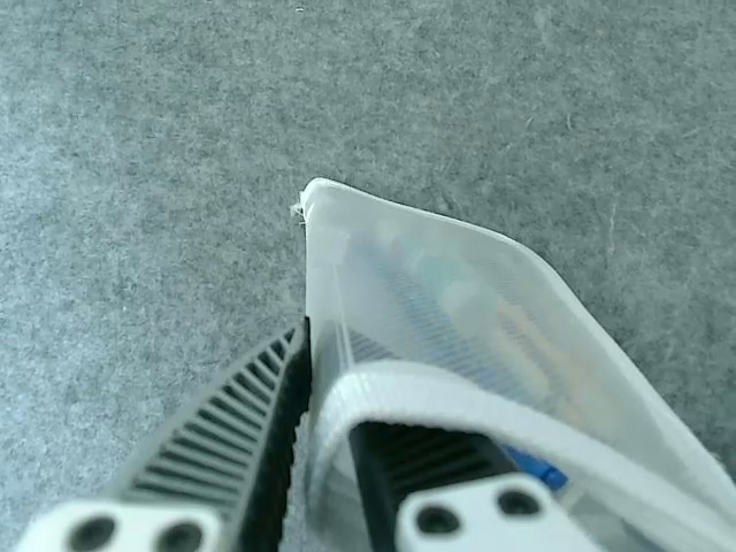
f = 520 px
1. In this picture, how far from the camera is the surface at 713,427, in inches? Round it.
10 in
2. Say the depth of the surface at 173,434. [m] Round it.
0.09 m
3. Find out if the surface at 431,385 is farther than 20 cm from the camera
No
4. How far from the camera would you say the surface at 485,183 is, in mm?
284 mm
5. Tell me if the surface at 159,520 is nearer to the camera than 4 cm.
No
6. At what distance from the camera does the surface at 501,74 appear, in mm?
297 mm
